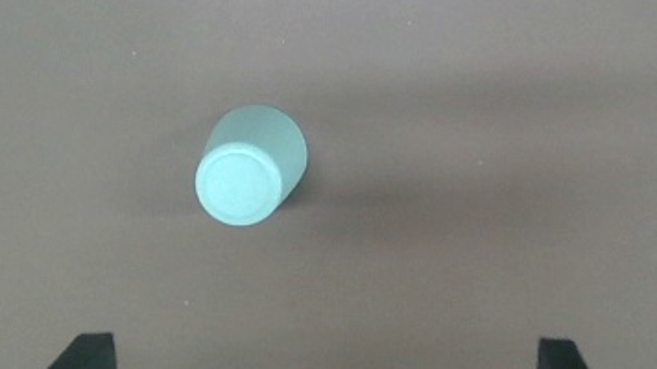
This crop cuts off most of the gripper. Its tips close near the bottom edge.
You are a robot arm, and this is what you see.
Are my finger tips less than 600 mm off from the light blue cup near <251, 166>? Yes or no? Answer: Yes
